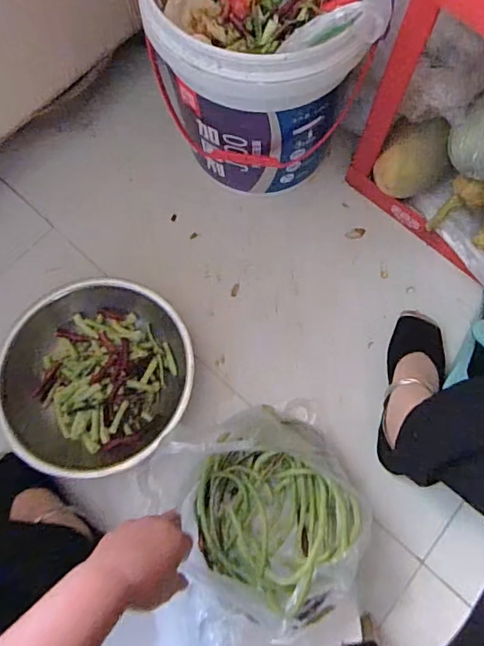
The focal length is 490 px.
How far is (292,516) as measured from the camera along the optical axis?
721mm

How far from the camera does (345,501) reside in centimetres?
68.4

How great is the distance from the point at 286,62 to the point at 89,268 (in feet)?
1.643

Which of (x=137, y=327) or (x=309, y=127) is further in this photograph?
(x=137, y=327)

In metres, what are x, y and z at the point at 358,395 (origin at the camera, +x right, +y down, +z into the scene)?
(0.187, 0.115, 0.782)

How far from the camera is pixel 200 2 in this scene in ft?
1.804

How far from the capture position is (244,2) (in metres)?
0.567

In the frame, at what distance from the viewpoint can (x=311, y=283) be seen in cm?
83.5

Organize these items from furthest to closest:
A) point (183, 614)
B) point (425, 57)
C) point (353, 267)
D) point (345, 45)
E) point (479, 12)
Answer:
point (353, 267), point (183, 614), point (425, 57), point (345, 45), point (479, 12)

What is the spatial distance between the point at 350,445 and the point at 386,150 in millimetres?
465

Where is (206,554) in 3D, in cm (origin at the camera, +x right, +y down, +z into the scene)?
(-4.6, 31.1, 69.9)

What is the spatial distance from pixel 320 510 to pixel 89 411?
0.372m

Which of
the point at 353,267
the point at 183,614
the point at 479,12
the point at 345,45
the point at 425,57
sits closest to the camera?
the point at 479,12

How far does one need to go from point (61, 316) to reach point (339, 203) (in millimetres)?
512

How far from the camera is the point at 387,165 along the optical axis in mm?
748

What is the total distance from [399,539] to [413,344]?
0.296 m

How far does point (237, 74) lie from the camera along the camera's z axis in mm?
547

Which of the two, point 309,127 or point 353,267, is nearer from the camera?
point 309,127

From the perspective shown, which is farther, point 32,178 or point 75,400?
point 32,178

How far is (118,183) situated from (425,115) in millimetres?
536

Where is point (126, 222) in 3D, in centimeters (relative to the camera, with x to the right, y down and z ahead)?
(-20.5, -18.2, 87.8)

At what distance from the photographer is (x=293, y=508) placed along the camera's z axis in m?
0.723

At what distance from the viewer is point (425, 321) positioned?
789 mm
